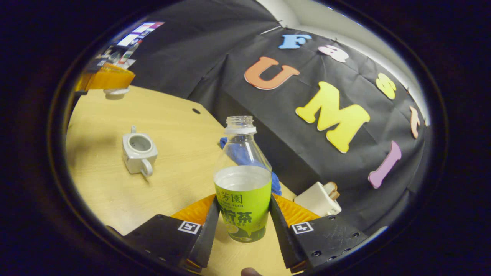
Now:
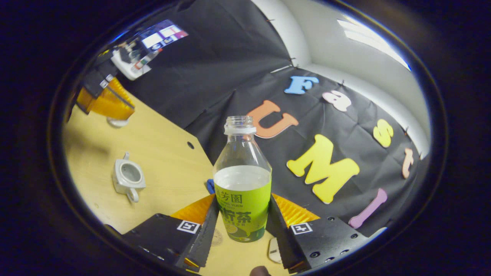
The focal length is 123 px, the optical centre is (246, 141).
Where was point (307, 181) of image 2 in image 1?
[319, 128]
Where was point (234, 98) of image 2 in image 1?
[229, 60]
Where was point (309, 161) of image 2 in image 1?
[317, 107]
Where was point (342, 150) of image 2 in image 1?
[349, 96]
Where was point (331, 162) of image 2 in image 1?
[340, 108]
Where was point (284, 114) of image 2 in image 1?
[283, 66]
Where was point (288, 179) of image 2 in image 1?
[300, 127]
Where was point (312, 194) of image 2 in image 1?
[327, 142]
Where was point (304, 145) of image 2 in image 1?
[310, 92]
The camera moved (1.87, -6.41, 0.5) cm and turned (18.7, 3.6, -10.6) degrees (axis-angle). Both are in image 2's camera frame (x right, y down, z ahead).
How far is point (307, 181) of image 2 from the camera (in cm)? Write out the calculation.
Match in image 1: (319, 128)
Lens distortion: too large to triangulate
Depth ≈ 55.4 cm
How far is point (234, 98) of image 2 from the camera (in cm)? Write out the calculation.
Match in image 1: (229, 60)
Lens distortion: too large to triangulate
Depth ≈ 107.2 cm
